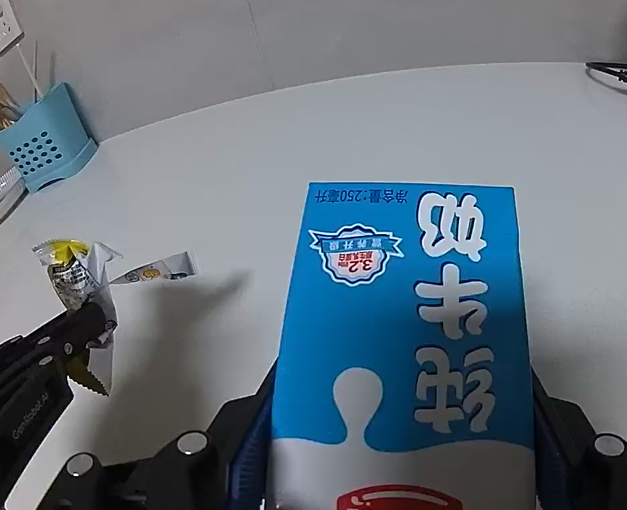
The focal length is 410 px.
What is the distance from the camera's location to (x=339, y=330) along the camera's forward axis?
3.89 inches

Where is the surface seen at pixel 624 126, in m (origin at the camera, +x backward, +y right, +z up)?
(-0.291, 0.287, 0.127)

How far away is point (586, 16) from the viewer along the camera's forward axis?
0.342 meters

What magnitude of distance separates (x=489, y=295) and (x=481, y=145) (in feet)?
0.878

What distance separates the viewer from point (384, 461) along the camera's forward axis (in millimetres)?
80

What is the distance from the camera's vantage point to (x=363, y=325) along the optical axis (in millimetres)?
98

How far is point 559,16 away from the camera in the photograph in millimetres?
353

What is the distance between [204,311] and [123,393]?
0.085 metres

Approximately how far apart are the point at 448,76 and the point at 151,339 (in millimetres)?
405

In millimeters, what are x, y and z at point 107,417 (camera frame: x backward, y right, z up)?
(-245, -150, -108)

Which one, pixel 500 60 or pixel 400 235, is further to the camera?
pixel 500 60

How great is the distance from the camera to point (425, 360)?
0.294ft

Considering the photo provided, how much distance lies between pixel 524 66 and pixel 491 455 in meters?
0.477

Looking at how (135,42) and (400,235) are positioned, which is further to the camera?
(135,42)

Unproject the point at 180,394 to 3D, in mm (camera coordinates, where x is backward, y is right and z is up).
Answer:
(-240, -88, -86)

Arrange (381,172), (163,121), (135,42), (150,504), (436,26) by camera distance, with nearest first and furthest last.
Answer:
(150,504) → (381,172) → (436,26) → (135,42) → (163,121)

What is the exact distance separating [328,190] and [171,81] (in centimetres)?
49.2

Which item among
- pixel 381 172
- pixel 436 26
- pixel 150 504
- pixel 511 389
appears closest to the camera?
pixel 150 504

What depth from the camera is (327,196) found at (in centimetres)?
12.0

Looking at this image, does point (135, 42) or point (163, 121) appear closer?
point (135, 42)

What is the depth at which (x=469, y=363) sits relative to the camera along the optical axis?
0.087 meters

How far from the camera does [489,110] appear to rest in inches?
13.94

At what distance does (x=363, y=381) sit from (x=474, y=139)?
0.984ft
